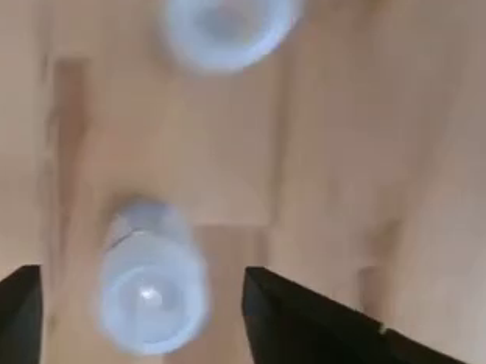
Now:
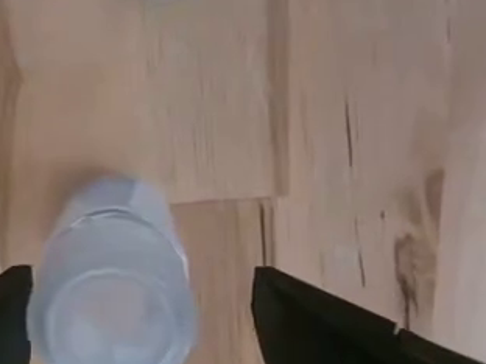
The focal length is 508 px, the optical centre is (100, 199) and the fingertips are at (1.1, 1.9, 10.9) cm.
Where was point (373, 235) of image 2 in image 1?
[344, 263]
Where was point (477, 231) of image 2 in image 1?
[424, 268]
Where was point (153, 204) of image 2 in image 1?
[179, 225]
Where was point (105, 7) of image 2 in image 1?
[158, 76]
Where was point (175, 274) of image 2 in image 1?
[192, 276]
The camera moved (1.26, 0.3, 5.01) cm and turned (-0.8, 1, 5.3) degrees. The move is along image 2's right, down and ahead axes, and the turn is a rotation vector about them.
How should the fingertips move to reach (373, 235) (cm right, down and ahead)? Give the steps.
In image 1: (344, 263)
Lens distortion: small
With the camera's turn undone = (344, 263) rotated by (0.8, -1, -5.3) degrees = (337, 233)
Disparity in x = 337 - 373 = -36 px
Pixels from centre = 337 - 100 = 237 px
Depth = (focal length · move right - pixels from centre · move ahead) / disparity = (508 · 1.26 - 237 · 5.01) / (-36) = (640.08 - 1187.37) / (-36) = -547.29 / (-36) = 15.2 cm
Right of the camera = (x - centre x) · depth / focal length = (373 - 100) · 15.2 / 508 = 8.2 cm
Down from the camera = (y - centre y) · depth / focal length = (235 - 199) · 15.2 / 508 = 1.1 cm
From the fingertips = (right, down, depth) - fingertips = (8.2, 1.1, 15.2) - (1.1, 1.9, 10.9) = (7.1, -0.8, 4.3) cm
Between the fingers? no
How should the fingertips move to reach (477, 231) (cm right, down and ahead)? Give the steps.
In image 1: (424, 268)
Lens distortion: small
With the camera's turn undone = (424, 268) rotated by (0.8, -1, -5.3) degrees = (416, 231)
Disparity in x = 416 - 477 = -61 px
Pixels from centre = 416 - 100 = 316 px
Depth = (focal length · move right - pixels from centre · move ahead) / disparity = (508 · 1.26 - 316 · 5.01) / (-61) = (640.08 - 1583.16) / (-61) = -943.08 / (-61) = 15.5 cm
Right of the camera ≈ 11.7 cm
Down from the camera ≈ 1.0 cm
From the fingertips = (right, down, depth) - fingertips = (11.7, 1.0, 15.5) - (1.1, 1.9, 10.9) = (10.6, -0.9, 4.6) cm
Between the fingers? no
